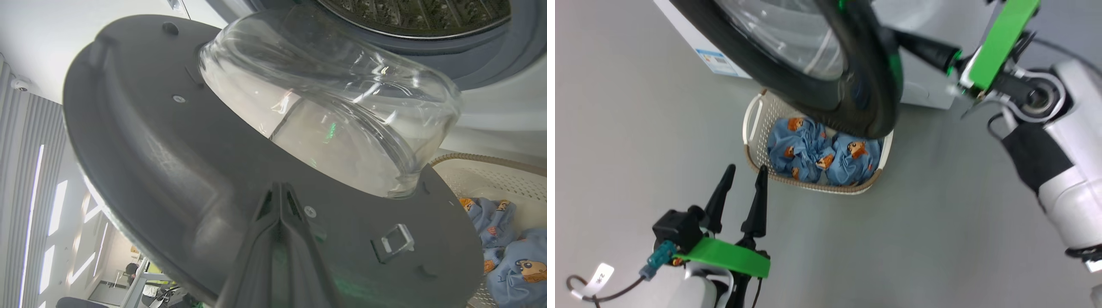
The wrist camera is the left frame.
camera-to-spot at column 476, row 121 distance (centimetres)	33
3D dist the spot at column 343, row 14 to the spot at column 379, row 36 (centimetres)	7
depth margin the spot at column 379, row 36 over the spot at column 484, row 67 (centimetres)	14
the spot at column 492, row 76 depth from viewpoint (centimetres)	22
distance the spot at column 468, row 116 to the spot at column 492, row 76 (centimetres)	13
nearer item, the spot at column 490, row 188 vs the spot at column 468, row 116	spot at column 468, row 116
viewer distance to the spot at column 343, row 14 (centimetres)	36
